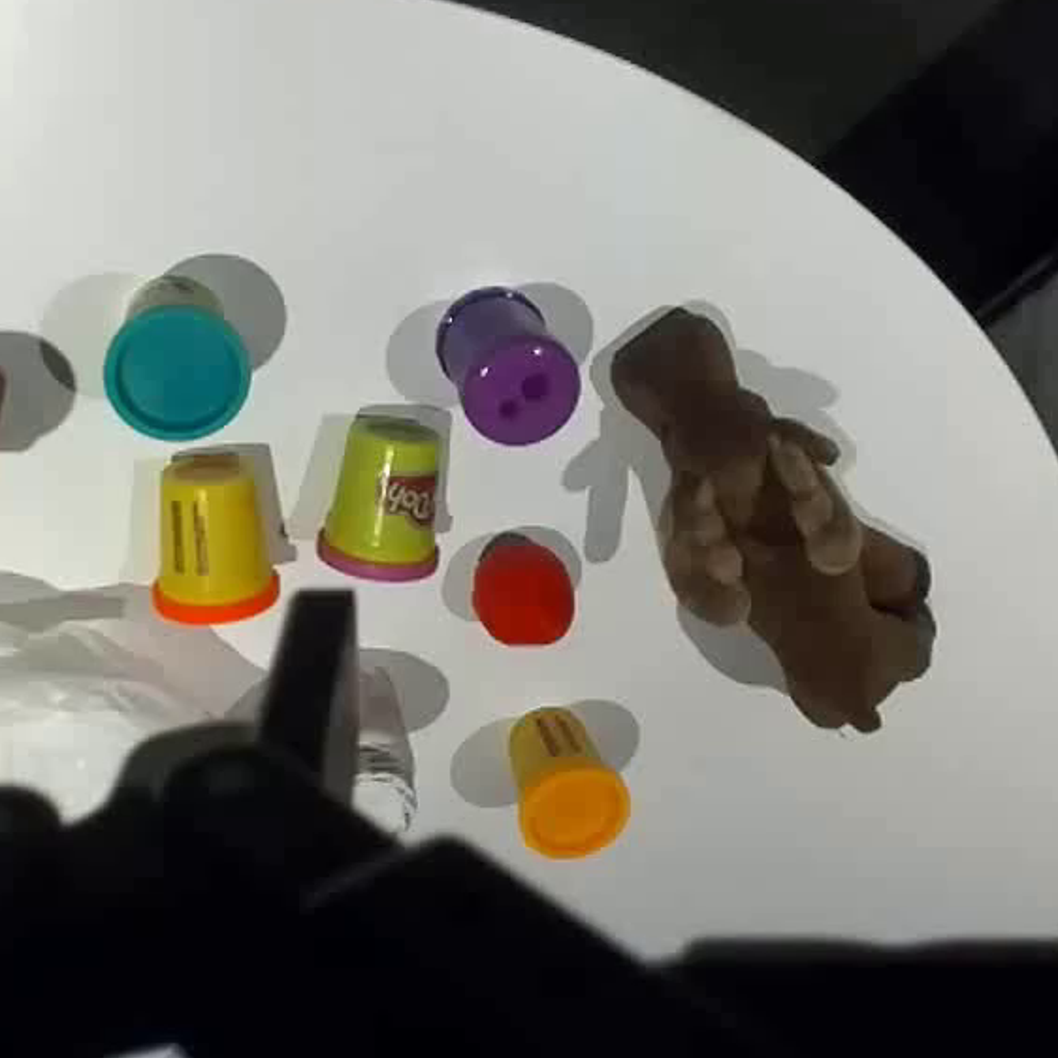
[request] Measured side to side, is the purple lid at 518,390 larger than 9 centimeters? True or false?
[reply] False.
